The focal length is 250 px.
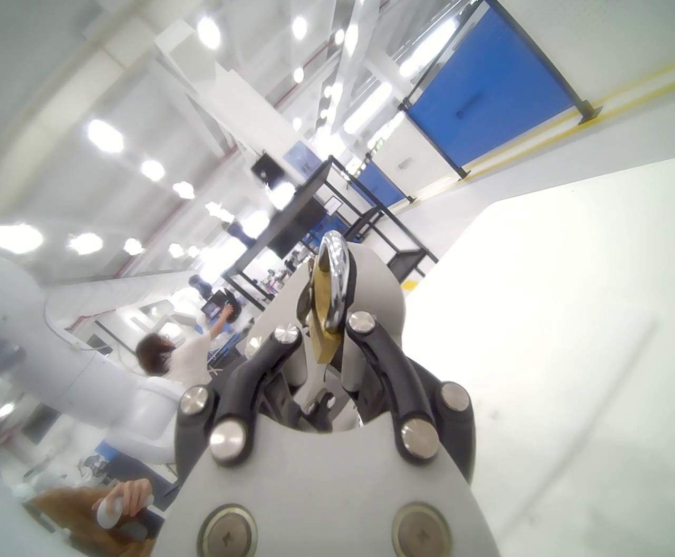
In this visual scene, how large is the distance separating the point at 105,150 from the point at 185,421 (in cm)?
320.2

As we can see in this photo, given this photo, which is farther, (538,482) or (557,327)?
(557,327)

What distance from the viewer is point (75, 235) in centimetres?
274.9

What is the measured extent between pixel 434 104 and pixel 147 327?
5.69 m

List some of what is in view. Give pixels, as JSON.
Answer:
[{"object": "bright chrome shackle", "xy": [338, 258]}]

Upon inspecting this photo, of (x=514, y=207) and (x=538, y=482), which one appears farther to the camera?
(x=514, y=207)

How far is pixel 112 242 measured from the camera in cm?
336.7

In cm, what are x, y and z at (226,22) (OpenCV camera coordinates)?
(-89.5, -214.1, 204.1)

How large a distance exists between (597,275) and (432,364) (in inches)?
9.43

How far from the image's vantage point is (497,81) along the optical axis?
201.0 centimetres

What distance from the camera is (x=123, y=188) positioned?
2.80 metres

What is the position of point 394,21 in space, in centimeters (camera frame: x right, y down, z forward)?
(90.0, -350.8, 334.2)

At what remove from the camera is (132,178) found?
2789 millimetres

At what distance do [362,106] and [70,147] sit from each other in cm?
407.4

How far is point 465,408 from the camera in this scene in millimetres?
67

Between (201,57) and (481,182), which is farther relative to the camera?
(481,182)

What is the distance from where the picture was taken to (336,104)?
164.69 inches

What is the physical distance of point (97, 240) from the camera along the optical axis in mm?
3105
